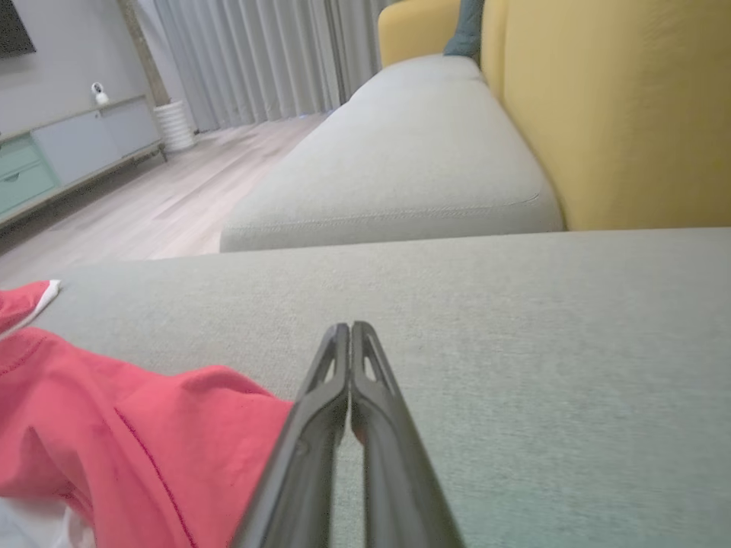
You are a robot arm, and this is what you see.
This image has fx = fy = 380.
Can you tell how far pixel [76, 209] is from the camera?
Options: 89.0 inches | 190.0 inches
89.0 inches
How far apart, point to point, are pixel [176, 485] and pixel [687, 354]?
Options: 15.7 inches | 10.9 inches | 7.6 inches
10.9 inches
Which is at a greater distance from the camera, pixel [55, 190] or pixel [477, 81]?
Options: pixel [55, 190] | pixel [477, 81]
pixel [55, 190]
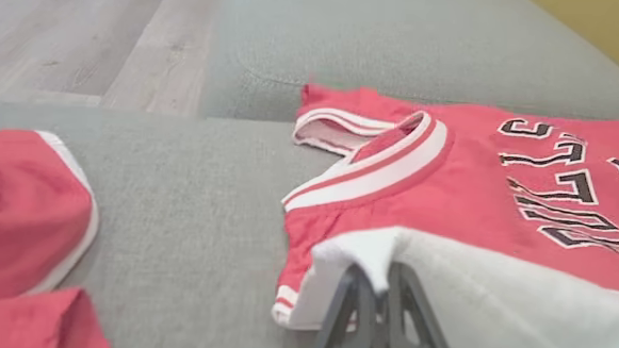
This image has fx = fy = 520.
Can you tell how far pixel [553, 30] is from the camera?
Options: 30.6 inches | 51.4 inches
30.6 inches
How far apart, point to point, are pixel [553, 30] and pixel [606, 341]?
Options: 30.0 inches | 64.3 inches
30.0 inches
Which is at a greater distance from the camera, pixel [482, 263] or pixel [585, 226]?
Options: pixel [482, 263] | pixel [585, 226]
pixel [585, 226]
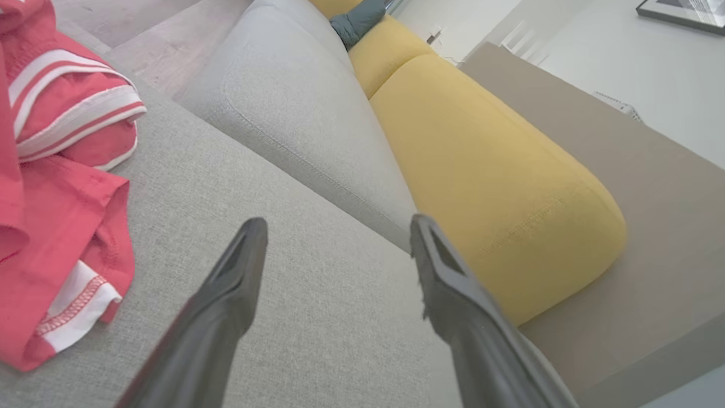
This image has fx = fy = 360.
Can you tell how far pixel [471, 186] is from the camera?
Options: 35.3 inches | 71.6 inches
35.3 inches
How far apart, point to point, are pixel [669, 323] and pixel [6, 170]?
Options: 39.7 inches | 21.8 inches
39.7 inches
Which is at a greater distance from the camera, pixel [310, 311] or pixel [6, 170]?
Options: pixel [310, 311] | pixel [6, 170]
pixel [310, 311]
